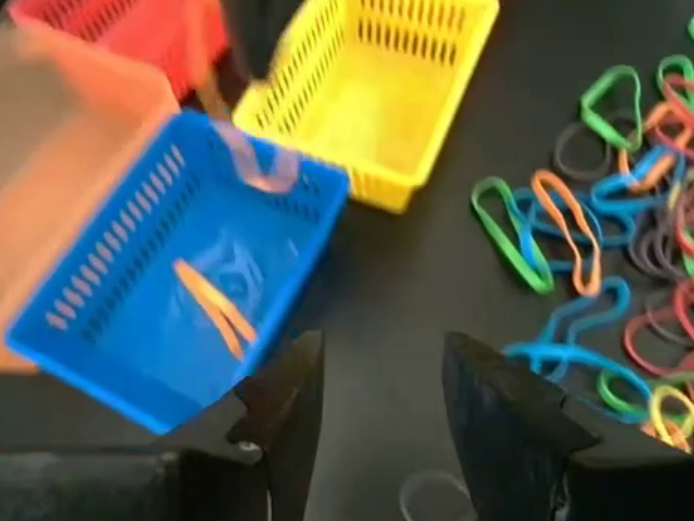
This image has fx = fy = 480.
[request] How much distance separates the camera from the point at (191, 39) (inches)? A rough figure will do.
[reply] around 13 inches
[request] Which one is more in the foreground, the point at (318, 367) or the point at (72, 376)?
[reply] the point at (318, 367)
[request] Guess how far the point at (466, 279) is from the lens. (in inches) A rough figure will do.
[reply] around 11 inches
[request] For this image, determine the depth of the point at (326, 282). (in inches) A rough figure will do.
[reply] around 11 inches
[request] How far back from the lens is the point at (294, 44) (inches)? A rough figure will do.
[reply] around 12 inches
